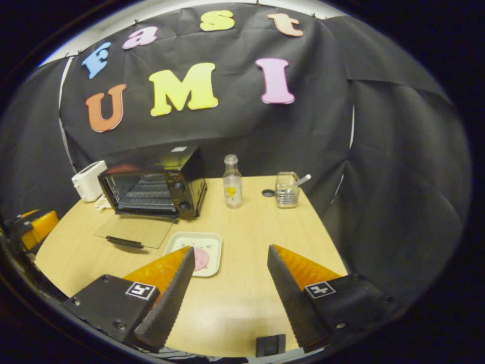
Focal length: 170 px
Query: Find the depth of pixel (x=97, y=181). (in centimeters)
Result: 57.7
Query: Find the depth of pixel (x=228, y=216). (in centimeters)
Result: 50.6
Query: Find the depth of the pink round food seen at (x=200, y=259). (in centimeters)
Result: 34.9
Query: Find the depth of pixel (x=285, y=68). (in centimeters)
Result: 62.5
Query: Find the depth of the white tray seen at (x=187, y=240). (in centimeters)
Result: 40.8
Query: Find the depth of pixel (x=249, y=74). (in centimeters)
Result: 64.3
